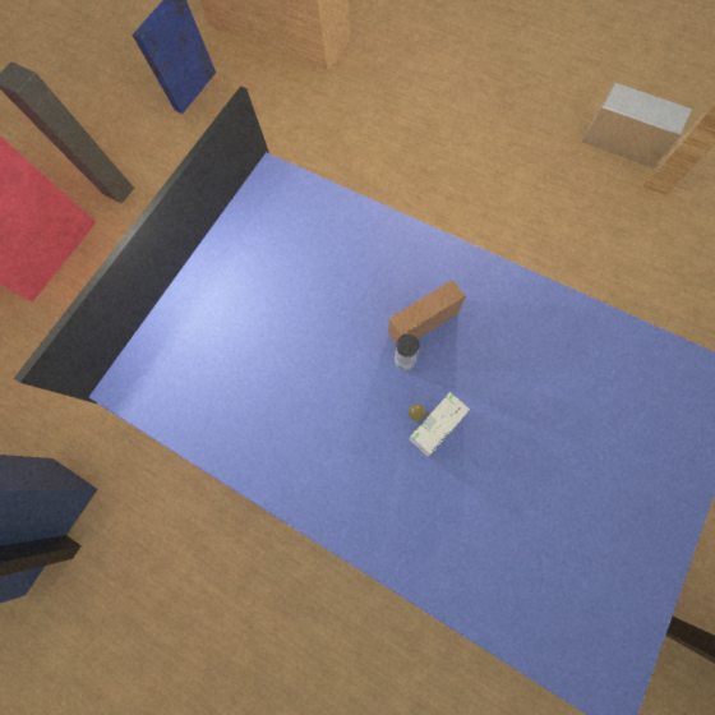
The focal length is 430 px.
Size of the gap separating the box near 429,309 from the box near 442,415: 0.166m
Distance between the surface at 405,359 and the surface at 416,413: 0.134m
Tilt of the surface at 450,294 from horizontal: 1°
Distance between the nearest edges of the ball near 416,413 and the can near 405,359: 0.090m
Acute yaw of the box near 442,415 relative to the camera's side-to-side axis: 47°
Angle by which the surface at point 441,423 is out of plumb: 90°
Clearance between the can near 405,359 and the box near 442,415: 0.111m
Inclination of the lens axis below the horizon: 73°
